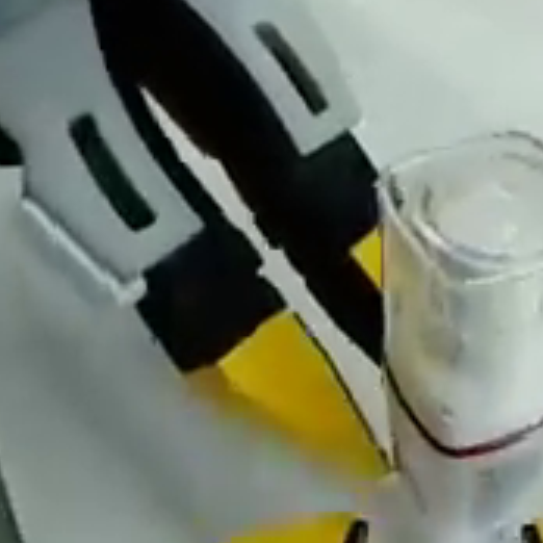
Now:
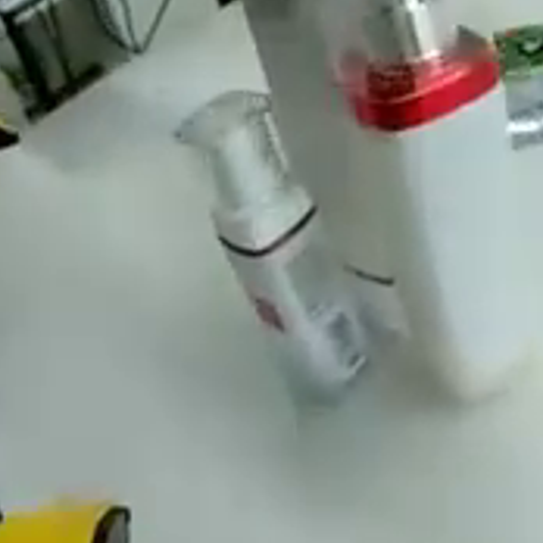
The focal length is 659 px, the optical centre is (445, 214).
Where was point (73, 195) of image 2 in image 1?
hidden
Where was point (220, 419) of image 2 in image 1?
[400, 514]
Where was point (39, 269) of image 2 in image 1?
hidden
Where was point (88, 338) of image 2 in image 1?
hidden
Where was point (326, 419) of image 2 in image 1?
out of view
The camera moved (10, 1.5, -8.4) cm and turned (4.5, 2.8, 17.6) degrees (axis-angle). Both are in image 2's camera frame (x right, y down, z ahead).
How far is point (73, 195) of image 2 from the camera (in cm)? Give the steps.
Same point in image 1: hidden, so can't triangulate
Estimated depth ~ 42.6 cm
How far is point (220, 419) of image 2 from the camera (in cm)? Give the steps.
Same point in image 1: (400, 514)
Lens distortion: too large to triangulate
Estimated depth ~ 25.0 cm
